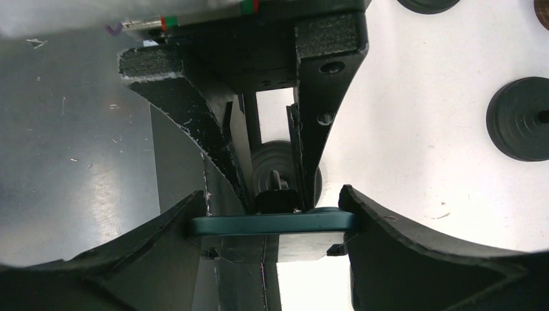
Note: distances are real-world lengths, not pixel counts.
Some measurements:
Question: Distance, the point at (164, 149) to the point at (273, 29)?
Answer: approximately 32.8 centimeters

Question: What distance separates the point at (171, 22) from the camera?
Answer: approximately 8.5 centimeters

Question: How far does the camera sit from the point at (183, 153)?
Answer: approximately 38.1 centimeters

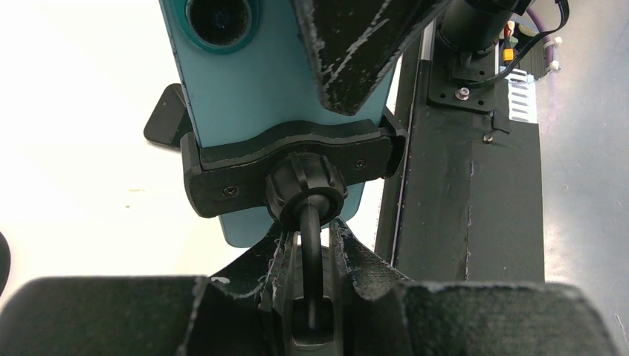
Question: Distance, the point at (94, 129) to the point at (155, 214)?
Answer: approximately 12.3 centimeters

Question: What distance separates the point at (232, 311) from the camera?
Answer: approximately 4.3 centimeters

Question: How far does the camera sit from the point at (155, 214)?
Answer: approximately 30.4 centimeters

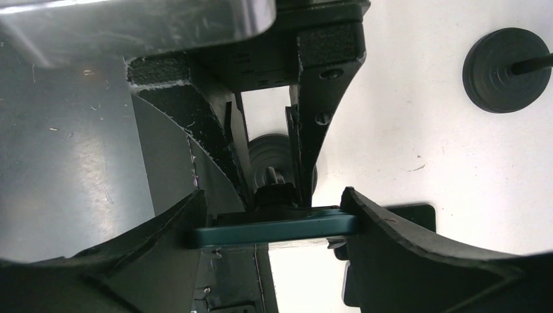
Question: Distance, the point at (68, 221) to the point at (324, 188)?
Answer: approximately 36.6 centimeters

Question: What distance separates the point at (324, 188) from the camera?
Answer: approximately 40.0 centimeters

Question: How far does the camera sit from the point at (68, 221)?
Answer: approximately 39.4 centimeters

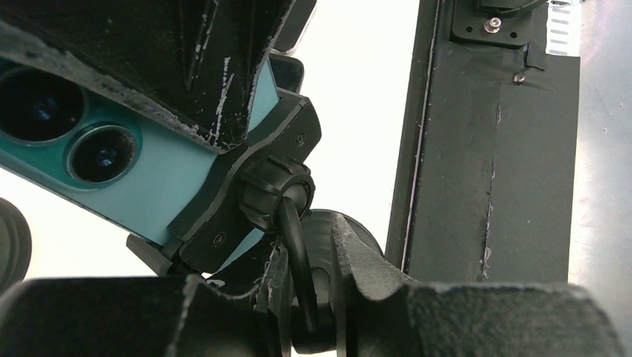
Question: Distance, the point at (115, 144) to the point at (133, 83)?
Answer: approximately 2.0 centimeters

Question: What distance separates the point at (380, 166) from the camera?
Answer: approximately 28.4 centimeters

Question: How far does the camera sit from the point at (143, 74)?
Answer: approximately 6.8 centimeters

